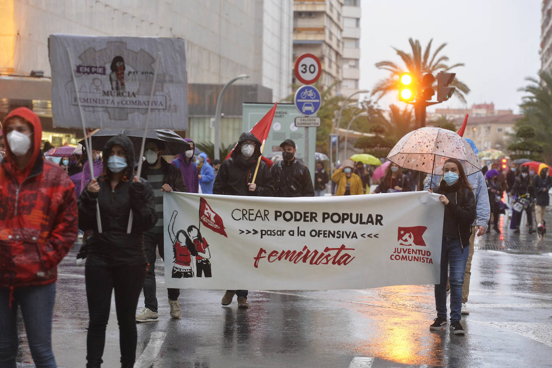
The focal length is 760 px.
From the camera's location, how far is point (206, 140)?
155ft

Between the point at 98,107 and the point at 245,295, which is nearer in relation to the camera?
the point at 98,107

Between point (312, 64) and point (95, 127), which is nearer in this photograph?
point (95, 127)

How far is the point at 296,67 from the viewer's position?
13977mm

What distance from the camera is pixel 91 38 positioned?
6.03m

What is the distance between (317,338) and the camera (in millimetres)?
7152

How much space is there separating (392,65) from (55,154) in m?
28.2

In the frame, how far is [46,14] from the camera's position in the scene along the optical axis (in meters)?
35.3

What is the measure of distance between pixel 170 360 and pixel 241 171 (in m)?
3.00

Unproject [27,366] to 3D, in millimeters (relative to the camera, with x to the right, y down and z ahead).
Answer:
(-1932, 1425, 5934)

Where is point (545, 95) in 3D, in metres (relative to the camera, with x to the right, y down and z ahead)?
(16.51, -5.44, 46.62)

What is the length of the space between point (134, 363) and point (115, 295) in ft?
2.27

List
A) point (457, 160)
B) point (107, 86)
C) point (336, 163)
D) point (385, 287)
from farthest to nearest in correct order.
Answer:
point (336, 163) → point (385, 287) → point (457, 160) → point (107, 86)

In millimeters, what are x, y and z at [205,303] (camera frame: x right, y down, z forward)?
(-822, 1402, 8938)

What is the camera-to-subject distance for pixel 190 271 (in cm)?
771

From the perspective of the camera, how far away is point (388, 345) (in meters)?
6.88

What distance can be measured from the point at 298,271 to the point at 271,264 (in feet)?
0.92

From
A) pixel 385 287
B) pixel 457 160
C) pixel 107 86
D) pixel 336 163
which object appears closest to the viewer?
pixel 107 86

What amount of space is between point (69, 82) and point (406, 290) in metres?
5.87

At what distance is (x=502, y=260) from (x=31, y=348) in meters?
11.2

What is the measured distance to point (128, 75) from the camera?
613 cm

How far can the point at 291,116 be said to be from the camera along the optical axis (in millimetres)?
20703

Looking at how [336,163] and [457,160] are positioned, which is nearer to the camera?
[457,160]
